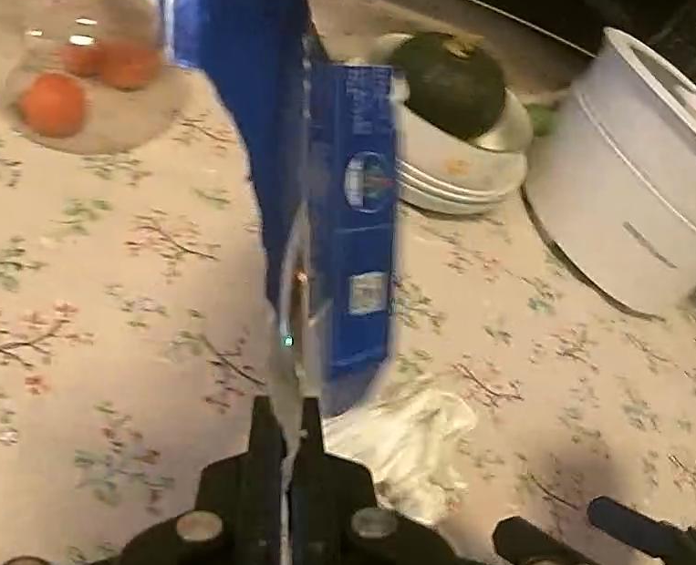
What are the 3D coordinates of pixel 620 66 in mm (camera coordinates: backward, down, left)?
(-393, -172, -225)

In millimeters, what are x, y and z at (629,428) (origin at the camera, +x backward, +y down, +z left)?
(-382, 111, -219)

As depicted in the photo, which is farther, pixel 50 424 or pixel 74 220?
pixel 74 220

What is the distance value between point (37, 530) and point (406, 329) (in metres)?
0.240

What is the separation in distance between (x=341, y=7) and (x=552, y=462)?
422 mm

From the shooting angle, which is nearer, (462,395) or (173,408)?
(173,408)

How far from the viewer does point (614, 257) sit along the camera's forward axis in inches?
17.19

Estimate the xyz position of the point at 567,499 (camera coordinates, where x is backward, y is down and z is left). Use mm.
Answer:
(-317, 136, -142)

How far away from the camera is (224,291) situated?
0.307 meters

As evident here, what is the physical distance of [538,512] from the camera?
0.303m

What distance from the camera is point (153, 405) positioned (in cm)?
24.7

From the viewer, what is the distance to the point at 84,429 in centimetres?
22.4

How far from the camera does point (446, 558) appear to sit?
73 mm

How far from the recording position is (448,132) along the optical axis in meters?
0.400

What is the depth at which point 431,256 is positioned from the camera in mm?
402

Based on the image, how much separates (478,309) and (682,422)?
0.230 m

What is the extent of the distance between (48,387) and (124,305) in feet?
0.204

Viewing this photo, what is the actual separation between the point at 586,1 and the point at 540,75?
0.117 m

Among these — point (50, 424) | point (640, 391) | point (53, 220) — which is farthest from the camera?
point (640, 391)

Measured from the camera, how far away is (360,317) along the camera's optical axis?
0.202m

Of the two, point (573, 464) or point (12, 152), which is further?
point (573, 464)

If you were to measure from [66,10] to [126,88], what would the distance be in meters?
0.107

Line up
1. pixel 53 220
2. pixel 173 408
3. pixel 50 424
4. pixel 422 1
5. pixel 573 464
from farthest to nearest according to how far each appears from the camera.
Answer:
pixel 422 1
pixel 573 464
pixel 53 220
pixel 173 408
pixel 50 424
